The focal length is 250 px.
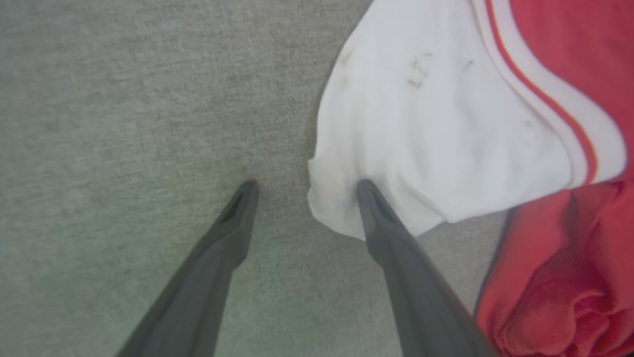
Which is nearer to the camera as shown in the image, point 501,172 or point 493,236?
point 501,172

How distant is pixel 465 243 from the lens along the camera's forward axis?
0.12 metres

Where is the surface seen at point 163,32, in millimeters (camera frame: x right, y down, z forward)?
(-54, -51, 86)

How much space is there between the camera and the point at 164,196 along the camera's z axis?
0.09m

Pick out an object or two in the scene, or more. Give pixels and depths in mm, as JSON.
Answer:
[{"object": "white sleeve", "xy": [428, 122], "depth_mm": 104}]

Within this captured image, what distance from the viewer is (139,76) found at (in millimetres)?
86

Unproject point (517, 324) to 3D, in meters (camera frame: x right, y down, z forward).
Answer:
(0.098, 0.071, 0.120)

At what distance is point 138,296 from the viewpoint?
98mm

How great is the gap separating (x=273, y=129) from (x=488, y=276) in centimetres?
12.9

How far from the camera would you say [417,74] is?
4.02 inches

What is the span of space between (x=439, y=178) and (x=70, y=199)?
0.14 metres

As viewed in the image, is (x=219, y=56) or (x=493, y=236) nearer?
(x=219, y=56)

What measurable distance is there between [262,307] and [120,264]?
5.8 cm

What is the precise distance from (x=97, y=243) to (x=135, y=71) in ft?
0.21

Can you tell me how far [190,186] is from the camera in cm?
9.4

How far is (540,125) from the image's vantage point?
0.341ft

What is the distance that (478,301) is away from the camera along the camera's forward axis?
0.423ft
